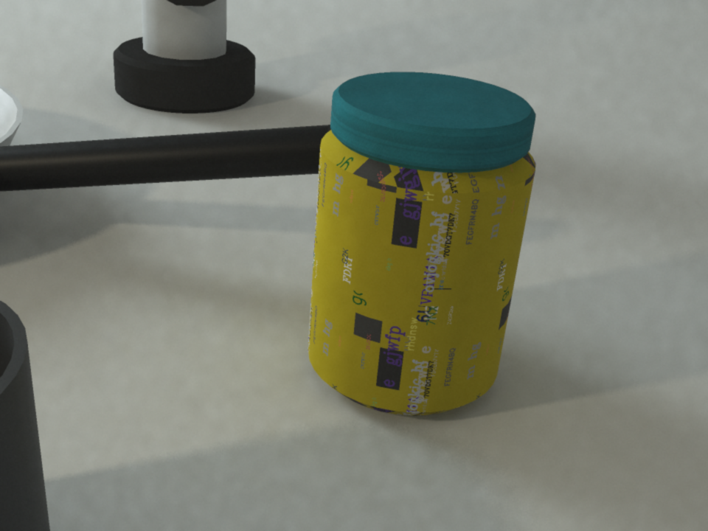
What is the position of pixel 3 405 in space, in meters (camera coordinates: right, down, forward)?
(-0.078, 0.031, 0.188)

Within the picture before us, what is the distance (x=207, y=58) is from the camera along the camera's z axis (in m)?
0.629

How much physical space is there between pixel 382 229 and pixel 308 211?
0.670 feet

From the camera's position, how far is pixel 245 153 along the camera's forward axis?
38.2cm

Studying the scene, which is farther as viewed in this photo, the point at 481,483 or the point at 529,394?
the point at 529,394

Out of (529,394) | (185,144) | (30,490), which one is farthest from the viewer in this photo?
(185,144)

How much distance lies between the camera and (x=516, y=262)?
31.0 cm

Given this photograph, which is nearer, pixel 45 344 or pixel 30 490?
pixel 30 490

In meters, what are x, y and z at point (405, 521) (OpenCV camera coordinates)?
(0.017, 0.082, 0.271)

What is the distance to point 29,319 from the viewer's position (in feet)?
1.179

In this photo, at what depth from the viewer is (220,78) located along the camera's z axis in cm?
61.7

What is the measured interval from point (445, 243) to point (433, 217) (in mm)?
10

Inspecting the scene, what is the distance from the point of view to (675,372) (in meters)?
0.361

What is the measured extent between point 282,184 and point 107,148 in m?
0.140

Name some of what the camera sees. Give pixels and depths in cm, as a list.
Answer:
- jar (417, 238): 28.0 cm

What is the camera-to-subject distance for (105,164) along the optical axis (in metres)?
0.394

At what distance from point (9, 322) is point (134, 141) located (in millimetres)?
197

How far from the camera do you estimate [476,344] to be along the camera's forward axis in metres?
0.307
